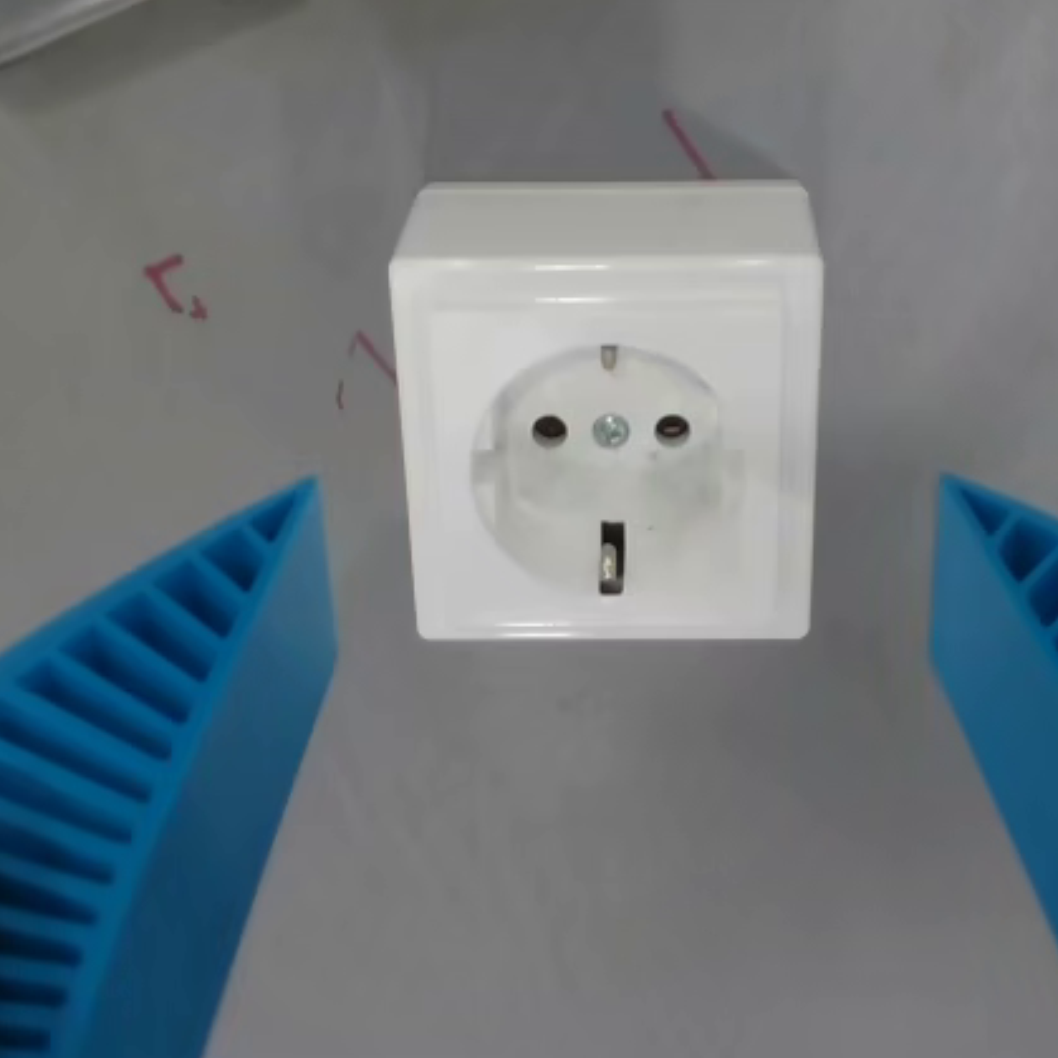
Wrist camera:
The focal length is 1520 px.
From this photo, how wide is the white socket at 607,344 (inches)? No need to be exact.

Best guess: 2in.

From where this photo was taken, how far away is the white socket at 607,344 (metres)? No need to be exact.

0.21m.

